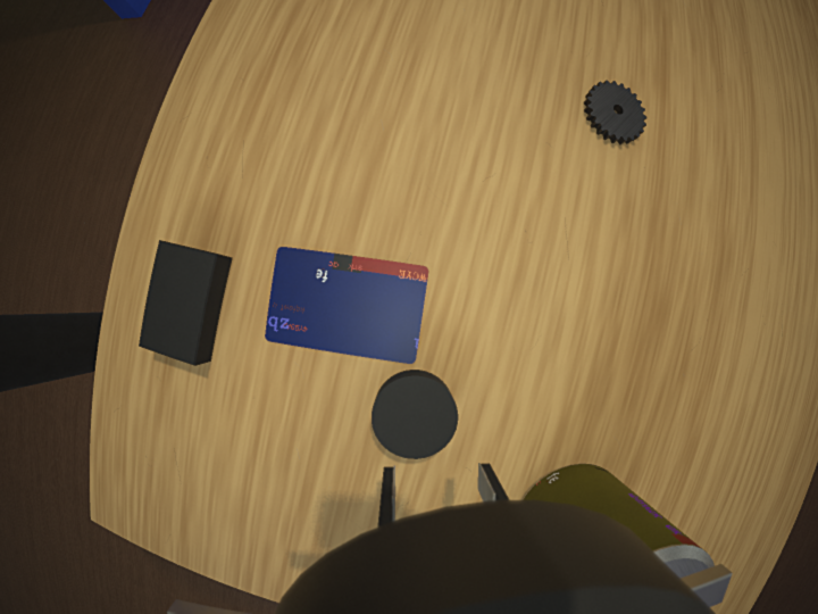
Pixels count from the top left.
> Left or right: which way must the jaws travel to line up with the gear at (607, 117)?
right
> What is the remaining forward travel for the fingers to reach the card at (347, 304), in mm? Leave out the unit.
71
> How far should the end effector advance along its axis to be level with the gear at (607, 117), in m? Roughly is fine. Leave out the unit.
0.06
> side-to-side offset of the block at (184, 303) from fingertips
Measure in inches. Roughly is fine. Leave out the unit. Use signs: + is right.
-5
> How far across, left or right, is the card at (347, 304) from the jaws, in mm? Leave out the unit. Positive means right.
-44
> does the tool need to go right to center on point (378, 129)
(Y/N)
N
